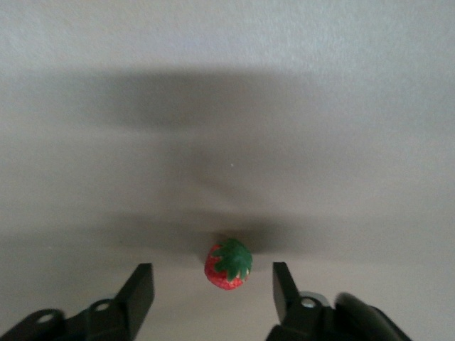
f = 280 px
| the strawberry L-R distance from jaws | 11 mm to the right |
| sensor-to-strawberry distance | 180 mm |
